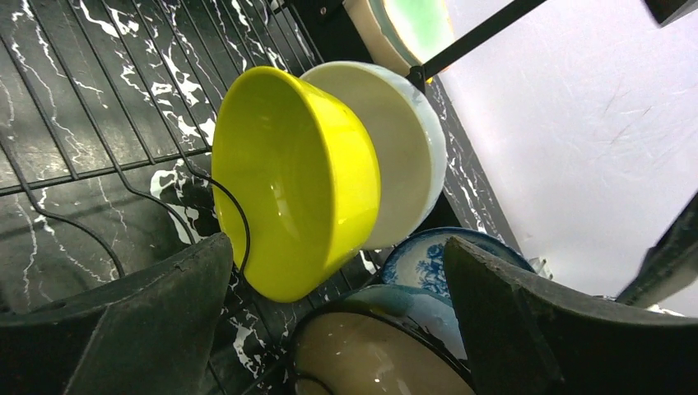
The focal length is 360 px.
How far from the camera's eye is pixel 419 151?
0.614ft

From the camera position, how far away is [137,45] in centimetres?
22.9

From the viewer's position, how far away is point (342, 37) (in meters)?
0.315

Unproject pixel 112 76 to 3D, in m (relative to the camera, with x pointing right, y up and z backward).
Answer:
(-0.136, 0.074, -0.208)

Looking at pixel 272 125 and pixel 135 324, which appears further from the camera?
pixel 272 125

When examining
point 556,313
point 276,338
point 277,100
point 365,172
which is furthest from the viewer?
point 276,338

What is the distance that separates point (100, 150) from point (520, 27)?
65.7cm

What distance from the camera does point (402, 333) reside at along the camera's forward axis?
141 mm

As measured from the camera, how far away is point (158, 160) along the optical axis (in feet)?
0.683

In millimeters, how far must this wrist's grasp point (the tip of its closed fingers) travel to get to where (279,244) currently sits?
66

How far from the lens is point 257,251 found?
0.672ft

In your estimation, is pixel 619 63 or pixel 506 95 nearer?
pixel 619 63

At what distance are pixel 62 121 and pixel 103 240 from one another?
67 mm

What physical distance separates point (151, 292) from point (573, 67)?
2.227ft

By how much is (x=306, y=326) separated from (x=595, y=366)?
141 millimetres

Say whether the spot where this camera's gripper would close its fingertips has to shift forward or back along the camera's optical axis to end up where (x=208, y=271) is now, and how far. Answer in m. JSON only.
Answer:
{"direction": "back", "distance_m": 0.026}

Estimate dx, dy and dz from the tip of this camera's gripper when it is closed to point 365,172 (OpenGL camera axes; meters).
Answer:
(0.012, 0.030, -0.004)

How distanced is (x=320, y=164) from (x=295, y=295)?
78 mm

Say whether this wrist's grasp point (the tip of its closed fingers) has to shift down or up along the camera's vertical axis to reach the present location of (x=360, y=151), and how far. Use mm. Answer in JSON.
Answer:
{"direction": "up", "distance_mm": 39}

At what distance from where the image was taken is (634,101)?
0.526 metres

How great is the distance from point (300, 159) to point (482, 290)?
0.446ft

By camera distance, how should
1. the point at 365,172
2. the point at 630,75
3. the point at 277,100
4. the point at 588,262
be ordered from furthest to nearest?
the point at 588,262
the point at 630,75
the point at 277,100
the point at 365,172

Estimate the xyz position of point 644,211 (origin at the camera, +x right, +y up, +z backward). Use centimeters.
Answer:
(46.5, -1.7, -54.1)

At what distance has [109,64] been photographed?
0.210 meters

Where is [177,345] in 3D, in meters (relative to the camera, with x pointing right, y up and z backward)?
(-0.047, -0.041, -0.101)

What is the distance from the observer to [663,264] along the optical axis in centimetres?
15.1

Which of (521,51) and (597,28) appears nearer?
(597,28)
